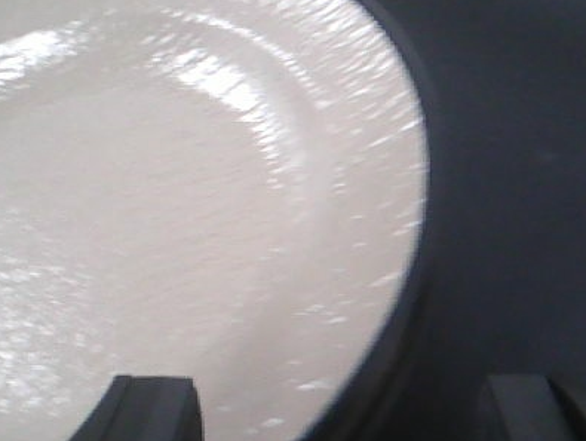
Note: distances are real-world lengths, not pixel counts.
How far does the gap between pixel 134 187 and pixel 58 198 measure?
2.6 cm

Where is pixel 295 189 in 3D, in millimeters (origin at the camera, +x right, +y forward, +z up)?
(1, 235, 10)

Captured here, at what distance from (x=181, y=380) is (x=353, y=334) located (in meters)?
0.094

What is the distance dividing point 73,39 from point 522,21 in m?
0.202

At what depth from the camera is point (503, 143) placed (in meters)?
0.306

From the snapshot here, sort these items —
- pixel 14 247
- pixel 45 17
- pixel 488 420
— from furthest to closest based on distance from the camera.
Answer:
pixel 45 17, pixel 14 247, pixel 488 420

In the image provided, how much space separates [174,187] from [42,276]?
0.050 metres

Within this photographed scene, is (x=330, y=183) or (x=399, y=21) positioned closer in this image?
(x=330, y=183)

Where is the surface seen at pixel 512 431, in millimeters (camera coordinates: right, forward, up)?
(28, 91, -27)

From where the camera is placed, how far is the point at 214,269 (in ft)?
0.753

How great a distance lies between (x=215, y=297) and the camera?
223mm

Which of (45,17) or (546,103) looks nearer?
(45,17)

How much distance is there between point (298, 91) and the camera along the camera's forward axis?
0.809 ft

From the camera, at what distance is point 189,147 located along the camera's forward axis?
0.256 metres

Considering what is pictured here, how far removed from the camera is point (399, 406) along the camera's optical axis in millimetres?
248

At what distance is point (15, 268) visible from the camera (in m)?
0.244

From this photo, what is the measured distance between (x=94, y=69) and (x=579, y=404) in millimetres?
224

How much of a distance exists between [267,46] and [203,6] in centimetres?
2.9

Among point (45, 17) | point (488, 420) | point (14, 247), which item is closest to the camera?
point (488, 420)

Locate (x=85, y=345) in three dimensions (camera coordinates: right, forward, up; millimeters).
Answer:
(-61, 222, -37)

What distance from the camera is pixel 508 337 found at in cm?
25.7

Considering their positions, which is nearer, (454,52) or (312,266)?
(312,266)

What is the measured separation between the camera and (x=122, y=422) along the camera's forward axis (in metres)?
0.094
